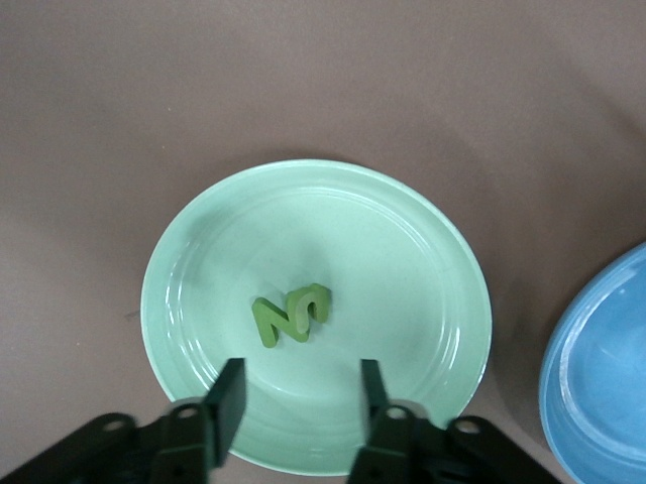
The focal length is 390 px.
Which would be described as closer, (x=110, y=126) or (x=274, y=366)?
(x=110, y=126)

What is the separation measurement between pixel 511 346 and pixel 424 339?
2.24 inches

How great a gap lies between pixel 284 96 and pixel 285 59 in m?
0.018

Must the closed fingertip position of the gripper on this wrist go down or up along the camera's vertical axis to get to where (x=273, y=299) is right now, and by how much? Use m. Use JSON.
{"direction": "up", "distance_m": 0.029}

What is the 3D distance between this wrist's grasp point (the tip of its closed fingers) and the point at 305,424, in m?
0.112

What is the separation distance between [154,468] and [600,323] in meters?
0.240

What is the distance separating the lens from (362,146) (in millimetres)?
215

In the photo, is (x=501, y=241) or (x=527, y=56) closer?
(x=527, y=56)

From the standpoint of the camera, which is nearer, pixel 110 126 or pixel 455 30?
pixel 455 30

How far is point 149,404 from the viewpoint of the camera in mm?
275

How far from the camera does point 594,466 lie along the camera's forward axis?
0.240 meters

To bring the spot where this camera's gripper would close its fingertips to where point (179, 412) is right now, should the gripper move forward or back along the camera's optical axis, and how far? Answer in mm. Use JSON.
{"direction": "back", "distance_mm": 48}

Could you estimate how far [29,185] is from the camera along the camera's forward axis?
235 millimetres

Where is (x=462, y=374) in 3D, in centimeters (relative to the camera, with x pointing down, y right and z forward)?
(7.5, 8.0, 22.9)

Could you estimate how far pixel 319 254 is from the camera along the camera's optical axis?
22.7 centimetres

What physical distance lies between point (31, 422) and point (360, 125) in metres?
0.316

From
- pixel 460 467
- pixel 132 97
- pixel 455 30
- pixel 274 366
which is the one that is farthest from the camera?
pixel 274 366

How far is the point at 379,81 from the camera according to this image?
0.673 ft

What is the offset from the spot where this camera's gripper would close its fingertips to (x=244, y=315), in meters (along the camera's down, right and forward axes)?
(-0.019, -0.040, 0.080)

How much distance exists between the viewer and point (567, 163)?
0.688 ft

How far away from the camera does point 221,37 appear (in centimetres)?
20.5

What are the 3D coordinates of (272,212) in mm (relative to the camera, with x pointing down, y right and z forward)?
(-19, -30, 218)

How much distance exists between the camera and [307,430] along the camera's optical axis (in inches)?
10.25

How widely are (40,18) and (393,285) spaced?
24.1 centimetres

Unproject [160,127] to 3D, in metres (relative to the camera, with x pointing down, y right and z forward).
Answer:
(-0.067, -0.093, 0.220)

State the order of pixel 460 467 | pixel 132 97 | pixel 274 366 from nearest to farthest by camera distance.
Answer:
pixel 460 467 < pixel 132 97 < pixel 274 366

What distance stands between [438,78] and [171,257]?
0.174 meters
